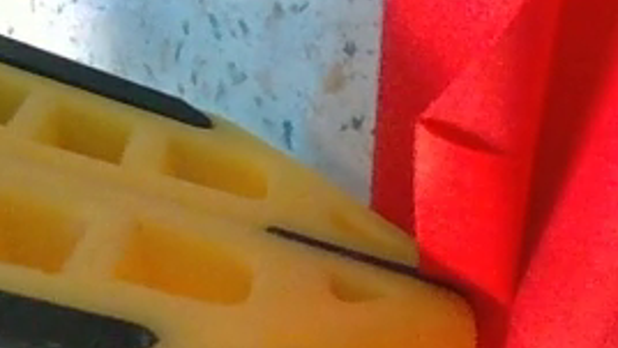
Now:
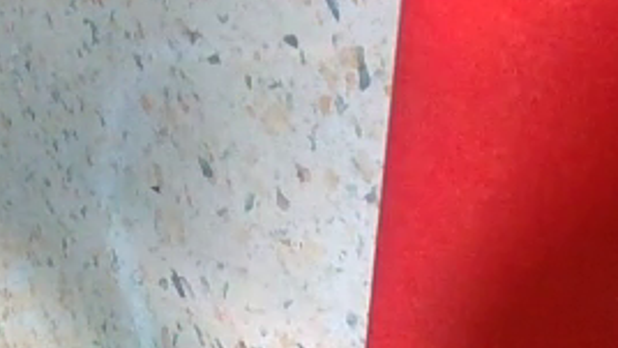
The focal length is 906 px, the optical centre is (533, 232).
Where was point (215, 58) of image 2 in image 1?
out of view
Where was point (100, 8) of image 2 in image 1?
out of view
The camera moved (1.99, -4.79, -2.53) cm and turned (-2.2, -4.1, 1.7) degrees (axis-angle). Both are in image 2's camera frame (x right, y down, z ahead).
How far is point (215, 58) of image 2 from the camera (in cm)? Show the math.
Same point in image 1: out of view, so can't triangulate
Estimated depth ≈ 12.4 cm
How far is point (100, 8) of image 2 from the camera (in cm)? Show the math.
Same point in image 1: out of view, so can't triangulate
Estimated depth ≈ 14.8 cm
